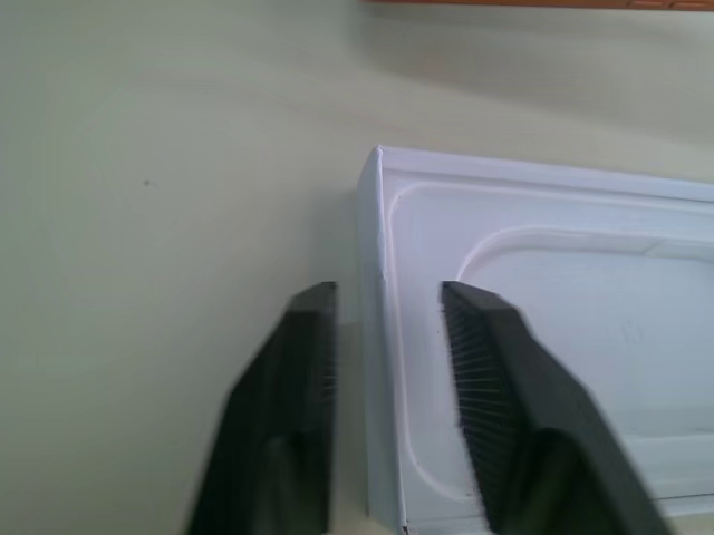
Give me the direct distance from the wall at (370, 336) to the surface at (624, 290). Give it in centimeters.
I get 8.3 centimeters.
Give me the direct distance from the surface at (418, 439) to the surface at (597, 305). Give it in centimeters.
I get 7.0 centimeters.
Give me the direct distance from the surface at (625, 263) to the surface at (616, 279). Give it in centimeters.
I get 0.8 centimeters.
Give me the direct distance from the surface at (409, 487) to the surface at (452, 317). Give it in centimeters.
I get 3.5 centimeters.
